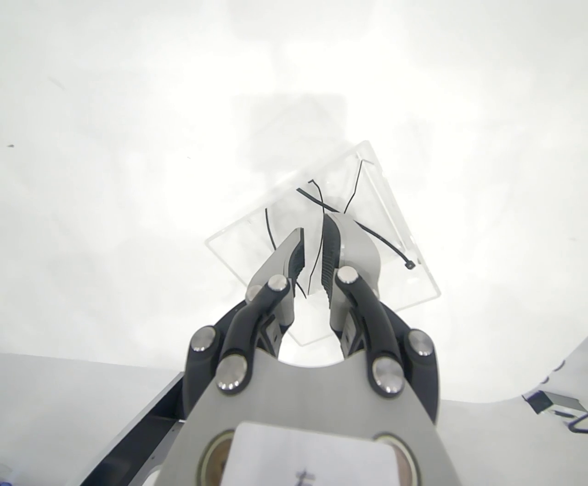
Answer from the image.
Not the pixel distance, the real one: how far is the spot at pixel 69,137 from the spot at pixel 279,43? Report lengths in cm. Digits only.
14.5
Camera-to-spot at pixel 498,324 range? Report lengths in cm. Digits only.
17.9
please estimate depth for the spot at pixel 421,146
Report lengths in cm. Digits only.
12.1
